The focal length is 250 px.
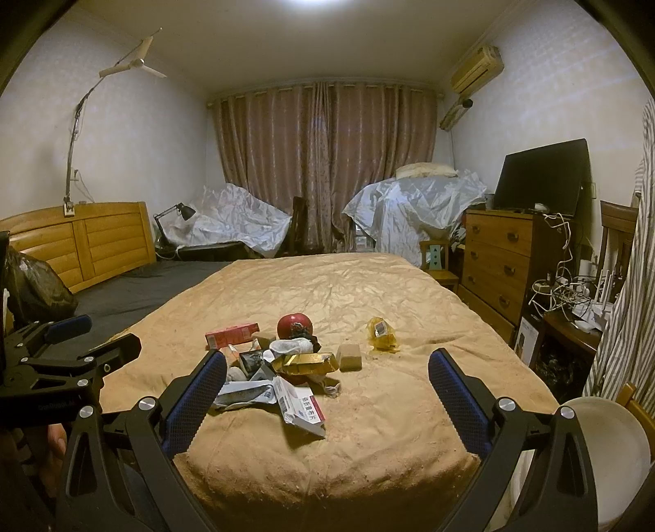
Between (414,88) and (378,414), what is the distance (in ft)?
11.34

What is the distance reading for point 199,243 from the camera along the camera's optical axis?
1957 millimetres

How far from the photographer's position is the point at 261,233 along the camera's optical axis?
232.7 centimetres

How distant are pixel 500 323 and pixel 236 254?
2035 millimetres

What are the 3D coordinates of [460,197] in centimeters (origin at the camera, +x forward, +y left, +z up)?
(196.6, -117.2, 70.8)

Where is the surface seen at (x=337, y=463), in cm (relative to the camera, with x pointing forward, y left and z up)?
(22.9, -0.8, -21.5)

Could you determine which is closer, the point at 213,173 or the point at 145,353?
the point at 145,353

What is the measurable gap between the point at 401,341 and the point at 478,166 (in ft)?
7.90

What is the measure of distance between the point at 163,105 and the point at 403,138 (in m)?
2.66

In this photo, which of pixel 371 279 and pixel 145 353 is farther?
pixel 371 279

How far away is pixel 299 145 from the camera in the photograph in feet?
8.43

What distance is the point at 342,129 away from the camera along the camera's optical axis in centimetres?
253.0

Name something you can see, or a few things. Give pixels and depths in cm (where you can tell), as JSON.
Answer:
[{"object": "white bin", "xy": [610, 434]}, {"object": "small tan block", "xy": [349, 357], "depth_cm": 44.2}, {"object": "wooden dresser", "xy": [498, 268], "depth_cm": 133.6}, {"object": "dark bag", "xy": [33, 282]}]

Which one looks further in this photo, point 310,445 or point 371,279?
point 371,279

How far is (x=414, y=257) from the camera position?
83.96 inches

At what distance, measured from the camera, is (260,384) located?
13.25 inches

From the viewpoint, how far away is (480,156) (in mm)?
1979

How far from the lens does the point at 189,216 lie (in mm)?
1849
